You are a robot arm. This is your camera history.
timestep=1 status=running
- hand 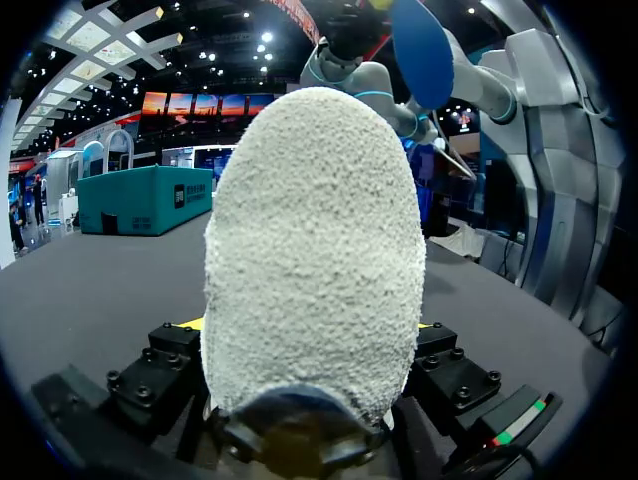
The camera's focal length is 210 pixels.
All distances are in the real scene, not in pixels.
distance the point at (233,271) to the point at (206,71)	260.6 inches
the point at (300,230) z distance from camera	2.0 inches
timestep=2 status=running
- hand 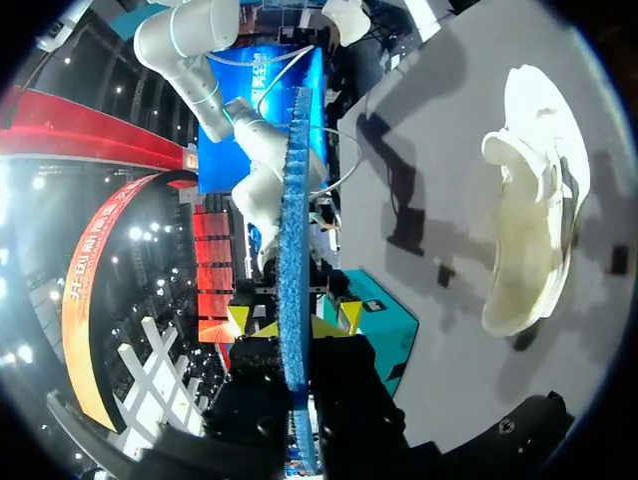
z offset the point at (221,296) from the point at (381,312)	237.4 inches
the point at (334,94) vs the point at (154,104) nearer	the point at (334,94)
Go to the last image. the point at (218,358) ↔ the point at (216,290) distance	107.6 inches
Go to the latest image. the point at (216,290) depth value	254.8 inches
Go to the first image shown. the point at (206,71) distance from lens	147.4 inches
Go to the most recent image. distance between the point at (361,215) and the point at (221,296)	276.7 inches
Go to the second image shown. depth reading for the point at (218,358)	250.6 inches
